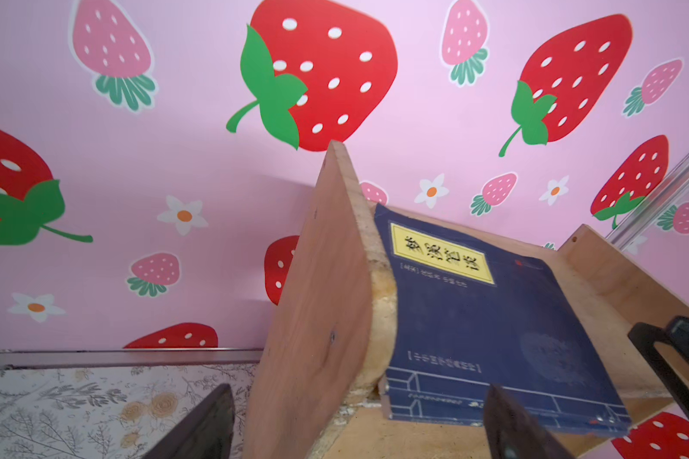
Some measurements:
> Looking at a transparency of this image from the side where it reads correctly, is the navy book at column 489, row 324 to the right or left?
right
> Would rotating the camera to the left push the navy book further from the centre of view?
yes
